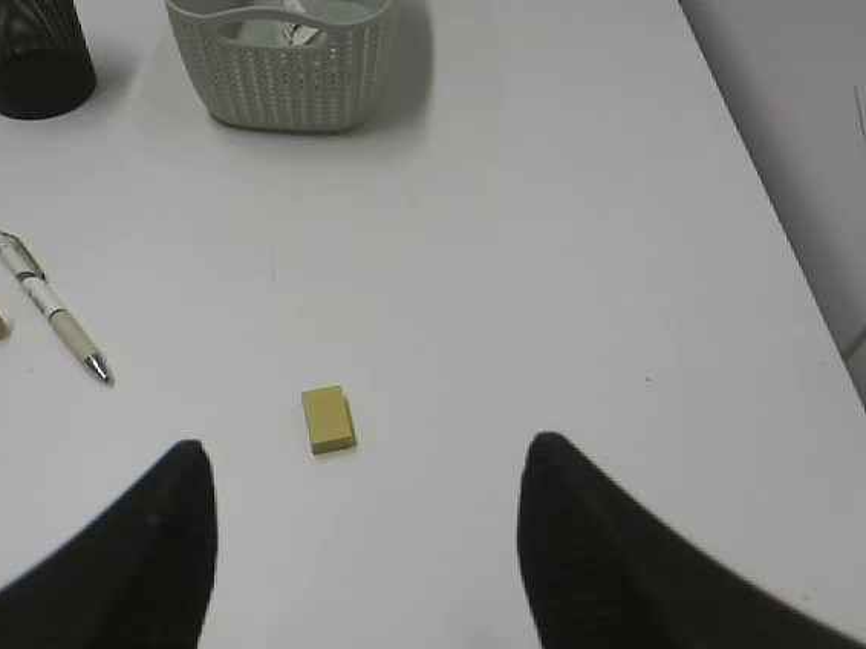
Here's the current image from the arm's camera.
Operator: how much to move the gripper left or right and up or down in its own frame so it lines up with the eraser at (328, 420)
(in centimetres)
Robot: It's 1.8 centimetres left and 11.9 centimetres down.
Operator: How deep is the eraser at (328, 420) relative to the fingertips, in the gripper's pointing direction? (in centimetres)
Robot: I'd say 22.6 centimetres.
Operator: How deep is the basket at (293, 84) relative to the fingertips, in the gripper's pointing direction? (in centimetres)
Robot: Close to 41.4 centimetres.
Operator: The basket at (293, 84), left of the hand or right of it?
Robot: I'm going with left.
